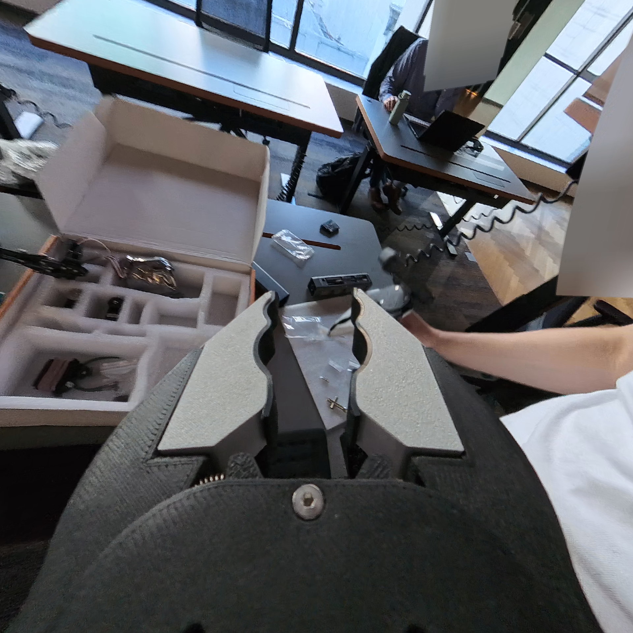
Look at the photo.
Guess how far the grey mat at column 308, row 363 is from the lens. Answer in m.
0.559 metres
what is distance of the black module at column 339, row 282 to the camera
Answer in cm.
67.1 centimetres
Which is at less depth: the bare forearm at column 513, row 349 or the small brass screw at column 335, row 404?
the bare forearm
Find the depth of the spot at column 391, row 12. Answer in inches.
102.2 inches
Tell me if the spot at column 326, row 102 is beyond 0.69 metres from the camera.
yes
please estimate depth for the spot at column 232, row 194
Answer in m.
0.627 metres
